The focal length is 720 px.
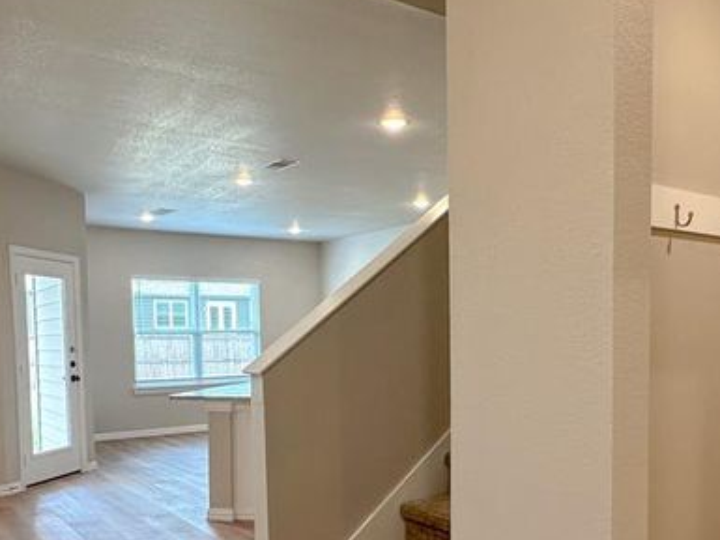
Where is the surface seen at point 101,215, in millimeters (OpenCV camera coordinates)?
(-2704, -515, 8073)

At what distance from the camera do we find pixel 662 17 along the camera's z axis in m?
2.13

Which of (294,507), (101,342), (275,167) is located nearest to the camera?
(294,507)

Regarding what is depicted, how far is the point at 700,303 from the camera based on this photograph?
7.13 ft

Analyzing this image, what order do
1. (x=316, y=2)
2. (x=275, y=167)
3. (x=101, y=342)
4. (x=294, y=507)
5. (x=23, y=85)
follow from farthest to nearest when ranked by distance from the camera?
1. (x=101, y=342)
2. (x=275, y=167)
3. (x=23, y=85)
4. (x=316, y=2)
5. (x=294, y=507)

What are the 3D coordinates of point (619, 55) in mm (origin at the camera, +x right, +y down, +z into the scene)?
(498, -401, 1419)

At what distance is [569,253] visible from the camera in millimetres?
1468

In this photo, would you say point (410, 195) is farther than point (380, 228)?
No

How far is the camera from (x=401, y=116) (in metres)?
4.57

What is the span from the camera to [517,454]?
1554 mm

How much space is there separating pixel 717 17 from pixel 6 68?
3.15 m

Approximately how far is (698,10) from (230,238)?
795 cm

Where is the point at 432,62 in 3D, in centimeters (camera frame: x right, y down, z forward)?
(36, -97, 365)

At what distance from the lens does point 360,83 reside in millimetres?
3954

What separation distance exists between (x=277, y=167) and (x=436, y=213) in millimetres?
3177

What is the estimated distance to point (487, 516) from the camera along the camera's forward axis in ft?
5.34

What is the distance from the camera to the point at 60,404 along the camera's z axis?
637 centimetres

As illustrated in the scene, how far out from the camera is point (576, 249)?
1452 mm

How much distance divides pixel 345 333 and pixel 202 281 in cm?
712

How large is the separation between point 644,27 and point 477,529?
1147 mm

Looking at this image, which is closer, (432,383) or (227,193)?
(432,383)

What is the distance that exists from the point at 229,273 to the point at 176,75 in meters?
5.96

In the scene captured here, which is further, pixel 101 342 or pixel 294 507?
pixel 101 342
